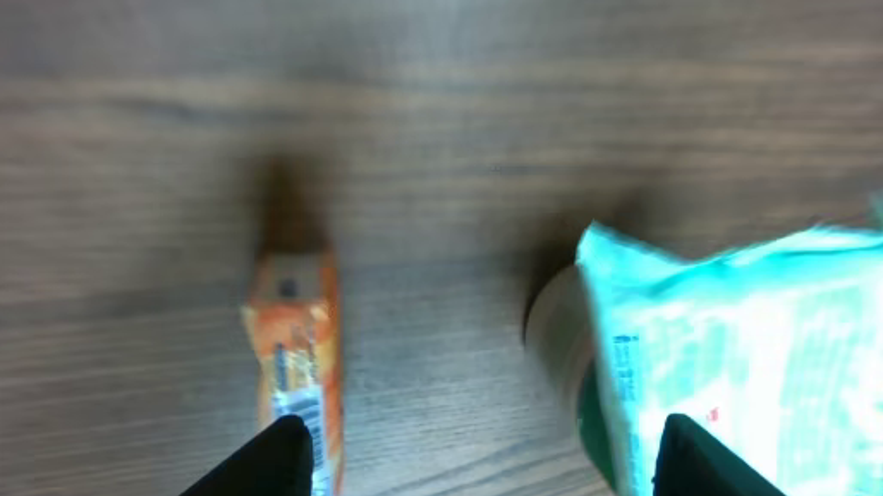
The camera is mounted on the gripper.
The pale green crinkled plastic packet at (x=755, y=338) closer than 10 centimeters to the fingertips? yes
